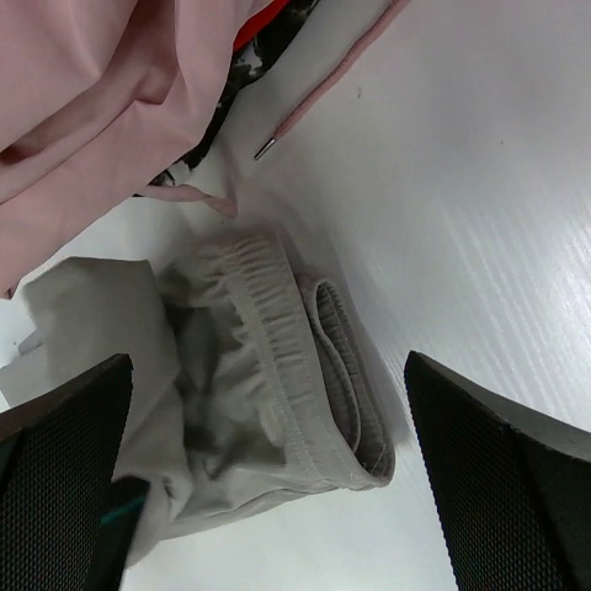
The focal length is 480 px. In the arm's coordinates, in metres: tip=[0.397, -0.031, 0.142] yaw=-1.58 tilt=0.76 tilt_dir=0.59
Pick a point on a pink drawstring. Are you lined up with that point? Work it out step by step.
Pink drawstring: pixel (361, 48)
Where the gripper would land if lowered vertically: (381, 279)
Error right in the picture ≈ -0.014 m
Error up in the picture ≈ 0.116 m
Picture right, in the arm's axes = (cos(yaw), sin(yaw)) = (cos(-1.58), sin(-1.58)) = (-0.009, -1.000)
Picture up, in the arm's axes = (-sin(yaw), cos(yaw)) = (1.000, -0.009)
Move = error right × picture right + error up × picture up = -0.014 × (-0.009, -1.000) + 0.116 × (1.000, -0.009) = (0.116, 0.013) m
Goal = tip + move = (0.397, -0.031) + (0.116, 0.013) = (0.513, -0.018) m
Distance to move = √(0.116² + 0.013²) = 0.117 m
Lined up (within 0.02 m)? 0.117 ≥ 0.02, so no
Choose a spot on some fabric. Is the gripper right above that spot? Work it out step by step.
Fabric: pixel (32, 111)
Where the gripper would land if lowered vertically: (381, 279)
Error right in the picture ≈ -0.078 m
Error up in the picture ≈ 0.077 m
Picture right, in the arm's axes = (cos(yaw), sin(yaw)) = (cos(-1.58), sin(-1.58)) = (-0.009, -1.000)
Picture up, in the arm's axes = (-sin(yaw), cos(yaw)) = (1.000, -0.009)
Move = error right × picture right + error up × picture up = -0.078 × (-0.009, -1.000) + 0.077 × (1.000, -0.009) = (0.078, 0.077) m
Goal = tip + move = (0.397, -0.031) + (0.078, 0.077) = (0.475, 0.046) m
Distance to move = √(0.078² + 0.077²) = 0.110 m
Lined up (within 0.02 m)? 0.110 ≥ 0.02, so no
